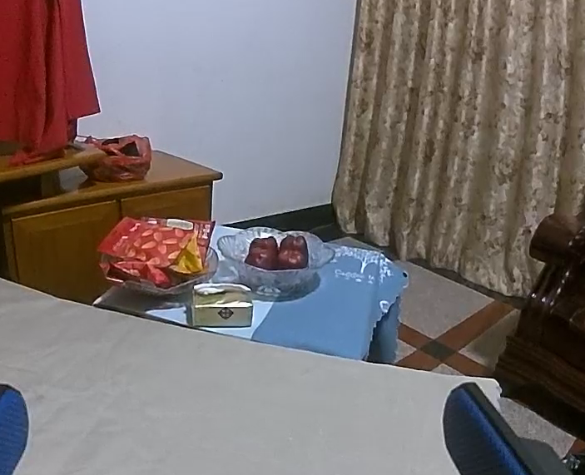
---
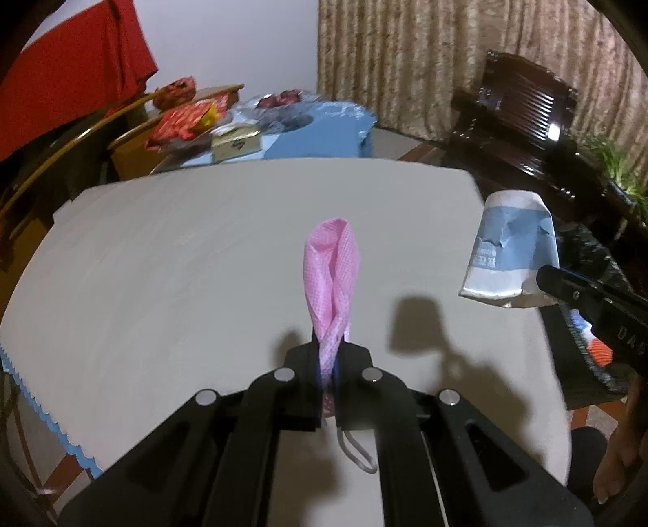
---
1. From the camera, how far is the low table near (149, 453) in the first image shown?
Roughly 0.657m from the viewpoint.
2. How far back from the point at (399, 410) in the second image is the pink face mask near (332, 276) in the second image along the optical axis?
Estimated 0.048m.
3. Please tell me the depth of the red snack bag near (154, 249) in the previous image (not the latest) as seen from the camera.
Close to 1.098m.
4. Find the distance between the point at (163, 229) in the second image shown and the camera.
I'd say 0.382m.
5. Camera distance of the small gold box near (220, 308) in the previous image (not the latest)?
Its depth is about 0.990m.
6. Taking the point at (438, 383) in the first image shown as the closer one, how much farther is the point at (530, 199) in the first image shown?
The point at (530, 199) in the first image shown is 1.456m farther back.
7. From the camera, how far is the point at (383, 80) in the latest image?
That's 1.743m.
